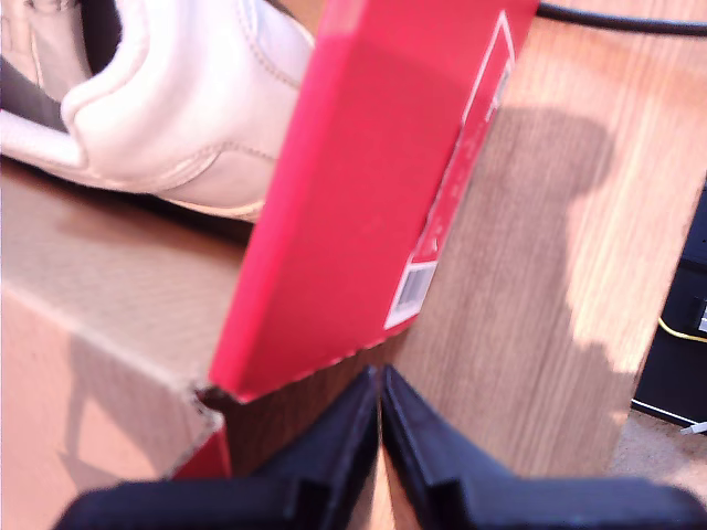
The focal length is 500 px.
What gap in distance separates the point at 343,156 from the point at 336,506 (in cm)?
5.4

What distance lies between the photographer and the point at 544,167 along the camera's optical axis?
0.17 m

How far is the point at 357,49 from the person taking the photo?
0.07 m

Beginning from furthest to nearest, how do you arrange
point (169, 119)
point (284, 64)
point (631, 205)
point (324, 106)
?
point (631, 205) → point (284, 64) → point (169, 119) → point (324, 106)

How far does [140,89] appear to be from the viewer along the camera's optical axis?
110mm

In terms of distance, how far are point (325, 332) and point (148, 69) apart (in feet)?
0.23

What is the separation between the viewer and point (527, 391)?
0.17m

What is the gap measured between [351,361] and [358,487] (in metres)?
0.10

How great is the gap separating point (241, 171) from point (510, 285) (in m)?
0.10

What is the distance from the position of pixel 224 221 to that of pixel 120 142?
0.300 feet

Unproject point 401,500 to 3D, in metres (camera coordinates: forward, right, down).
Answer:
(0.098, 0.007, 0.044)

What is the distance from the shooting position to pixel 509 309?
17.2 cm

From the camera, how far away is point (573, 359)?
0.542 ft

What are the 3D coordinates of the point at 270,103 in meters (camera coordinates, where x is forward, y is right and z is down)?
(0.136, -0.026, -0.047)

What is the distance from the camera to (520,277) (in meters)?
0.17

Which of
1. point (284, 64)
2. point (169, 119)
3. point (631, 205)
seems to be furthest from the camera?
point (631, 205)

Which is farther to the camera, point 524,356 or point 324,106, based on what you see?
point 524,356

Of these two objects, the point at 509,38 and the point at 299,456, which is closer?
the point at 299,456

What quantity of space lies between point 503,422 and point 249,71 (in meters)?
0.14

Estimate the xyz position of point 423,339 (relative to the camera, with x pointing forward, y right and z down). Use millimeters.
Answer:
(183, 21, 24)

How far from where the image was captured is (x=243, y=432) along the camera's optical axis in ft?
0.69

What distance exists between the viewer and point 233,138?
0.13 metres

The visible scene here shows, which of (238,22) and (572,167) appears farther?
(572,167)
